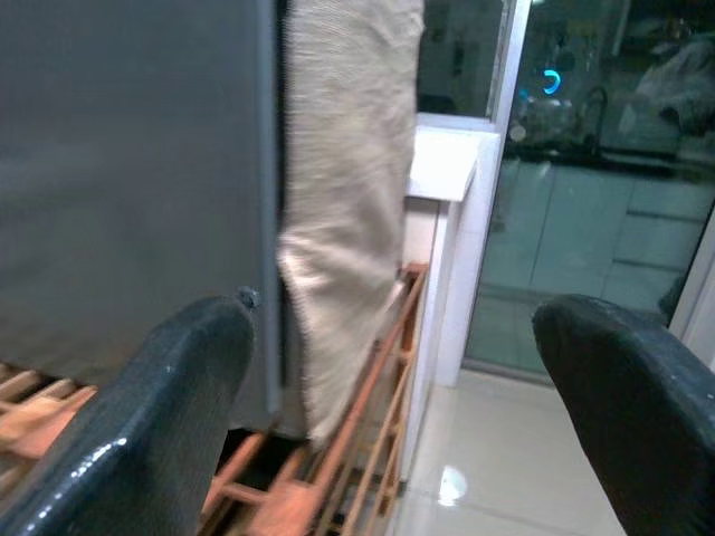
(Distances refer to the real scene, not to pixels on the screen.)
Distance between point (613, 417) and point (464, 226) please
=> Best guess: 113.9 cm.
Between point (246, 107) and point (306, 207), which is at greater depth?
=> My answer is point (306, 207).
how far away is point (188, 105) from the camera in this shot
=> Roughly 24.7 cm.
